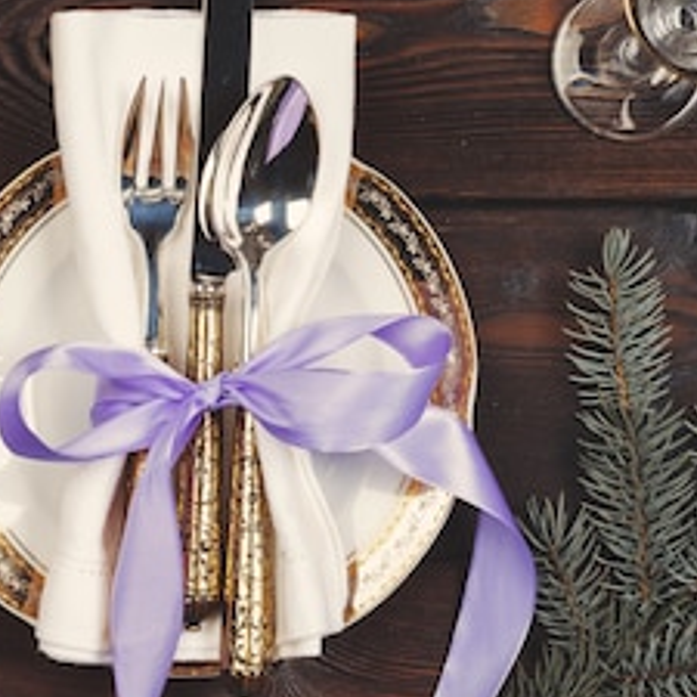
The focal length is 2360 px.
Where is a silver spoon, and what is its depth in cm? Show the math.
Position in the image: (249, 233)
Endpoints: (243, 686), (267, 85)
Apparent size = sqrt((267 - 243)**2 + (686 - 85)**2) = 601 px
Actual size ~ 17.8 cm
Depth = focal length * actual size / apparent size = 2360 * 17.8 / 601 = 69.9 cm
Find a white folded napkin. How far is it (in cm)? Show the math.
Position in the image: (122, 289)
Endpoints: (190, 17), (190, 661)
Apparent size = 661 - 17 = 644 px
Actual size ~ 19.3 cm
Depth = focal length * actual size / apparent size = 2360 * 19.3 / 644 = 70.7 cm
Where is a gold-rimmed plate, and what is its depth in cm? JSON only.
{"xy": [44, 311], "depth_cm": 73.0}
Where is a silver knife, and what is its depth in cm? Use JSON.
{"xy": [209, 258], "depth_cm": 70.3}
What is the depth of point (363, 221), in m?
0.733
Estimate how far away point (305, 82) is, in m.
0.713
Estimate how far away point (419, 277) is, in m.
0.733
